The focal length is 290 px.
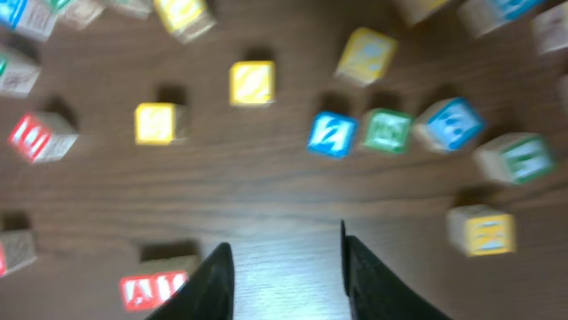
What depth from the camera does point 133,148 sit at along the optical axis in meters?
0.268

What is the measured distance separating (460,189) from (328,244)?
0.409 feet

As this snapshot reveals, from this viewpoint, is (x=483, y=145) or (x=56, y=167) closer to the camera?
(x=483, y=145)

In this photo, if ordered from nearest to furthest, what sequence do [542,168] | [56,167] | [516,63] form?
[542,168] < [516,63] < [56,167]

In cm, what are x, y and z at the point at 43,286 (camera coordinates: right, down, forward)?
(-24.0, 12.9, 28.8)

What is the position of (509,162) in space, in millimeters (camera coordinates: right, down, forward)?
(173, 3, 215)

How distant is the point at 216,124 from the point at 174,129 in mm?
38

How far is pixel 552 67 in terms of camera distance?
23.5 cm

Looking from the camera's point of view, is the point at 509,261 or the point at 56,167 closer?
the point at 509,261

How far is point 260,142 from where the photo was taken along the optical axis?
10.18 inches

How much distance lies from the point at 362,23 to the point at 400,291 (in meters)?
0.235

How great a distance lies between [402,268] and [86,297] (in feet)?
1.012

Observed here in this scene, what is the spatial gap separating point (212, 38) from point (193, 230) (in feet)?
0.576

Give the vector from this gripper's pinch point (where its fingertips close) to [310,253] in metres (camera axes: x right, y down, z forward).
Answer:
(0.027, 0.053, 0.170)

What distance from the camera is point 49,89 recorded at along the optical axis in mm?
268

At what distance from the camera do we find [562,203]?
0.804 feet

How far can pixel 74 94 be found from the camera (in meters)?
0.267

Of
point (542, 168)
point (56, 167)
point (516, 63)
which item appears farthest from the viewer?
point (56, 167)

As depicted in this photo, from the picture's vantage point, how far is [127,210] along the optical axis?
0.274 m

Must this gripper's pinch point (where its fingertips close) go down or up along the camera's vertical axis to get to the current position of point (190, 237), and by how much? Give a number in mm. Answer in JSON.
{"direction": "down", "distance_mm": 40}

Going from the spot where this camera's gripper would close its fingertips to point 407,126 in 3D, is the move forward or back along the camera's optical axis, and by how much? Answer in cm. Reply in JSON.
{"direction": "forward", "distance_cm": 12.3}

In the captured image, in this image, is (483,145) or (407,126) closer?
(407,126)

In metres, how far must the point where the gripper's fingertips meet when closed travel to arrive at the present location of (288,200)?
0.167

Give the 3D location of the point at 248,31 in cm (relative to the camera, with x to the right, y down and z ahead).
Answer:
(-2.8, -11.1, 25.0)

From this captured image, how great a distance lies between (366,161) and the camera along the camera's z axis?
0.831 feet

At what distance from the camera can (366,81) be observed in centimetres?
23.7

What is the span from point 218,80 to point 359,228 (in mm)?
183
